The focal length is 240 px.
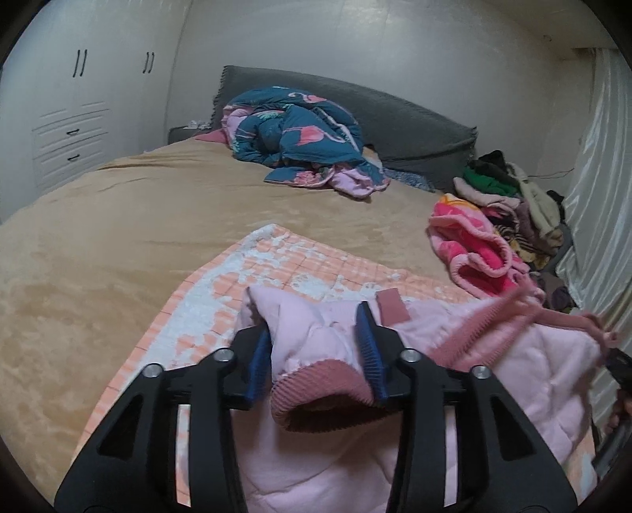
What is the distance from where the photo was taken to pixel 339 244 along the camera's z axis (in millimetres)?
628

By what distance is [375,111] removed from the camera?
1.609 meters

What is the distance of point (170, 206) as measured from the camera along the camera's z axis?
59.5 cm

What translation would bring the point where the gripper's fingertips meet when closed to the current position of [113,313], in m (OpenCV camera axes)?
(-0.319, 0.064, 0.145)

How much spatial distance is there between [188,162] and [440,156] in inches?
68.55

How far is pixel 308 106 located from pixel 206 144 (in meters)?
0.686

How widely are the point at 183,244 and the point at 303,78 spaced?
1791mm

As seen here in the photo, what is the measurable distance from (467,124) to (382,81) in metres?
0.839

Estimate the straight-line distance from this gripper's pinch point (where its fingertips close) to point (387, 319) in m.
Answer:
0.267

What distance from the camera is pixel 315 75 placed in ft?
5.331

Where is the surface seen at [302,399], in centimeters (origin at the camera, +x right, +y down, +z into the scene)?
(-0.5, 5.3, 7.4)

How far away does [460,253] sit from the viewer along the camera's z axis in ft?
2.041

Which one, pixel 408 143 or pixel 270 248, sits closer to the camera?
pixel 270 248

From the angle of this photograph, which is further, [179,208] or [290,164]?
[290,164]

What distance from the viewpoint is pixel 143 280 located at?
35.4 centimetres

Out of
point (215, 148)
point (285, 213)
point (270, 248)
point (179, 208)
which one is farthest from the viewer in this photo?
point (215, 148)

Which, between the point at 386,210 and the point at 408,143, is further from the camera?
the point at 408,143

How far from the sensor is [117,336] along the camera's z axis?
0.248 metres

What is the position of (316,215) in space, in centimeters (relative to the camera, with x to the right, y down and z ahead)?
(0.1, -11.3, 75.8)

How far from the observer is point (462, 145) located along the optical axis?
156.2cm

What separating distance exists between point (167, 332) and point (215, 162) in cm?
96.5

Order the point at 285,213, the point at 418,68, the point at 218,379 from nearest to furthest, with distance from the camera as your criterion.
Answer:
the point at 218,379, the point at 285,213, the point at 418,68

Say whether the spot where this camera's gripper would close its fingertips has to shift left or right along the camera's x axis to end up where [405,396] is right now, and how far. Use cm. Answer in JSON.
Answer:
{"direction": "right", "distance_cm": 2.9}

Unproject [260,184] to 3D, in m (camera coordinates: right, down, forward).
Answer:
(-0.213, -0.257, 0.890)

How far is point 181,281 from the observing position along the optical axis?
380 millimetres

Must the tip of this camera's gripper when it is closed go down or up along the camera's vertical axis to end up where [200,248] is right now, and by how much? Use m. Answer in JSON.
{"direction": "up", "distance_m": 0.042}

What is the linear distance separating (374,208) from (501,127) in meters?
1.857
